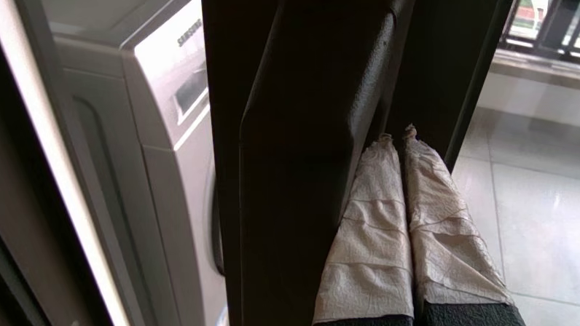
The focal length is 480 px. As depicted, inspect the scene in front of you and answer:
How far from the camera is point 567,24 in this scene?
1.755m

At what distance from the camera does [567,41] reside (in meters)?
1.771

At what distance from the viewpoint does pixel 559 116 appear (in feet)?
5.886

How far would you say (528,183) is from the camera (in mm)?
1626

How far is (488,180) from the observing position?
1632mm

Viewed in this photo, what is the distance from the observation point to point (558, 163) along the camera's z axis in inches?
66.93
